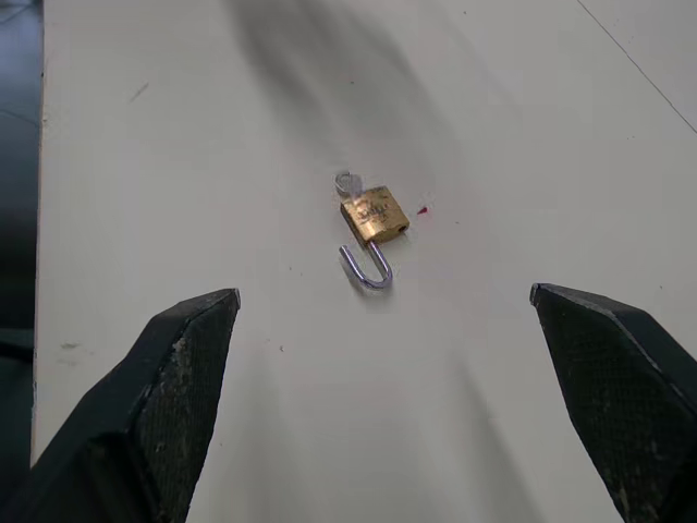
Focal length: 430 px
how far away is the key at column 345, row 182 from the padlock at column 375, row 214
Tell me briefly. -> I get 28 mm.
What's the depth of the key at column 345, row 182 in this frame? Tell me briefly. -> 214 mm.
How far does the camera sit from the padlock at column 375, row 214? Tell me briefly. -> Depth: 197 mm.
Along the viewing direction, how far away is the spot at pixel column 196, row 277? Tell me briefly. -> It's about 179 mm away.
Is the spot at pixel column 430, row 446 nearer than 300 mm to the camera or not? Write 1 for yes and 0 for no. -> 1
Going by depth from the camera, is the spot at pixel column 319, row 305 the nearer one relative to the spot at pixel column 308, row 163? Write 1 for yes and 0 for no. -> 1
Taking 90 mm as the threshold, is the spot at pixel column 181, row 265 beyond it from the camera? Write 1 for yes and 0 for no. -> 1
dist the spot at pixel column 181, row 265 to the spot at pixel column 333, row 244? Tell me briefly. -> Around 67 mm.
